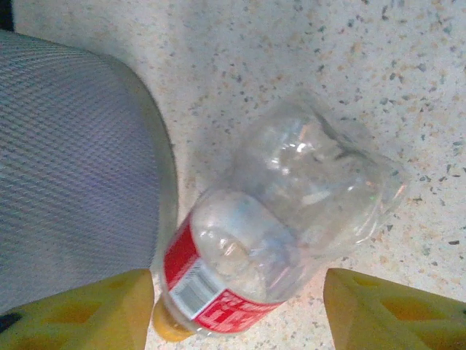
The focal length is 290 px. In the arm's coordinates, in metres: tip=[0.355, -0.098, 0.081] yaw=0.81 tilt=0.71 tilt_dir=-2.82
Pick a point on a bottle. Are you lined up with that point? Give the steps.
Bottle: pixel (291, 205)
Where the gripper would land if lowered vertically: (265, 265)
Offset right in the picture ~ -0.004 m
Offset up in the picture ~ 0.016 m
Picture right, in the arm's axes = (cos(yaw), sin(yaw)) = (cos(0.81), sin(0.81)) = (0.689, 0.724)
Picture up, in the arm's axes = (-sin(yaw), cos(yaw)) = (-0.724, 0.689)
Move = offset right * picture right + offset up * picture up = -0.004 * (0.689, 0.724) + 0.016 * (-0.724, 0.689) = (-0.014, 0.008) m
Goal = tip + move = (0.355, -0.098) + (-0.014, 0.008) = (0.341, -0.090) m
Length of the move = sqrt((-0.014)**2 + 0.008**2) = 0.016 m
Lined up (within 0.02 m)? 0.016 < 0.02, so yes
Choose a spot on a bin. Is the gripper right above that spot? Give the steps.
Bin: pixel (72, 161)
Where the gripper would land if lowered vertically: (265, 265)
Offset right in the picture ~ -0.096 m
Offset up in the picture ~ 0.036 m
Picture right, in the arm's axes = (cos(yaw), sin(yaw)) = (cos(0.81), sin(0.81)) = (0.689, 0.724)
Picture up, in the arm's axes = (-sin(yaw), cos(yaw)) = (-0.724, 0.689)
Move = offset right * picture right + offset up * picture up = -0.096 * (0.689, 0.724) + 0.036 * (-0.724, 0.689) = (-0.092, -0.045) m
Goal = tip + move = (0.355, -0.098) + (-0.092, -0.045) = (0.263, -0.143) m
Length of the move = sqrt((-0.092)**2 + (-0.045)**2) = 0.102 m
Lined up (within 0.02 m)? 0.102 >= 0.02, so no
